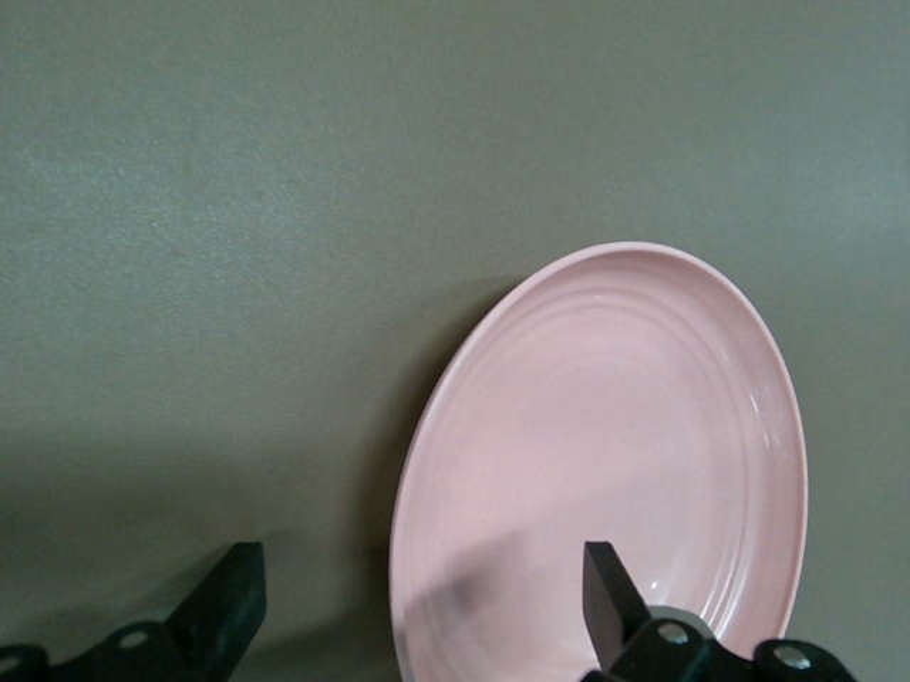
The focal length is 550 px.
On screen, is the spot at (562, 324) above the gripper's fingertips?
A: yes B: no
A
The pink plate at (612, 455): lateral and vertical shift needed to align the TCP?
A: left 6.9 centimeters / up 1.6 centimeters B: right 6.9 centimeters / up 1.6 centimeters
B
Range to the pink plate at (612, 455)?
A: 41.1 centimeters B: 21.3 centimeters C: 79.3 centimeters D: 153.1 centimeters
B
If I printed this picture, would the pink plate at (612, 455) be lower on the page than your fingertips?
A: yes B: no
B
